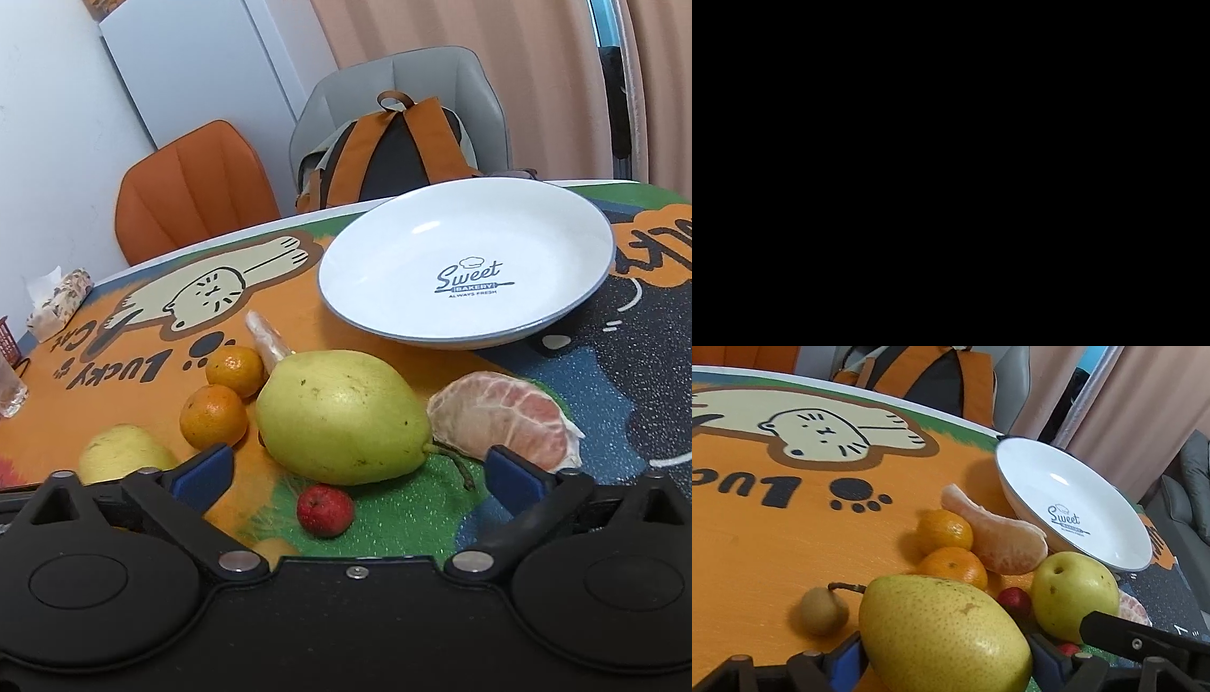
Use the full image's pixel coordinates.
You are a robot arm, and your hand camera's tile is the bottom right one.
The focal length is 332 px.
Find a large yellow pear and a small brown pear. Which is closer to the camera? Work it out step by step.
Large yellow pear: pixel (945, 646), depth ≈ 11.0 cm
Small brown pear: pixel (822, 610), depth ≈ 16.7 cm
Compare the depths: 11.0 < 16.7
Answer: large yellow pear
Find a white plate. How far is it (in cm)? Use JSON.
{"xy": [1074, 506], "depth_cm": 38.5}
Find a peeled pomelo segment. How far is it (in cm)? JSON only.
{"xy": [997, 535], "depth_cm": 23.1}
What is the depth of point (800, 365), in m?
0.840
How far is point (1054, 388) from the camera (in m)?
1.392
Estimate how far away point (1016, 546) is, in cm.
22.5
